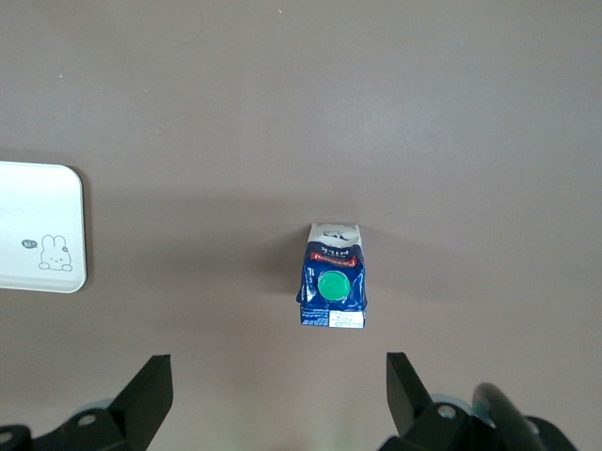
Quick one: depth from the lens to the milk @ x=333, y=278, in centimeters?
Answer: 39 centimeters
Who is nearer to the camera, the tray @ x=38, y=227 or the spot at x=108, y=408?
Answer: the spot at x=108, y=408
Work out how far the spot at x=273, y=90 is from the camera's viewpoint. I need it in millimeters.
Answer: 558 millimeters
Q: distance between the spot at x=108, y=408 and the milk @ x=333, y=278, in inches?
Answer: 12 inches
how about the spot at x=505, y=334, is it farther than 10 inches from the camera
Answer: yes
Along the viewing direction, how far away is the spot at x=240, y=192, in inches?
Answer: 23 inches
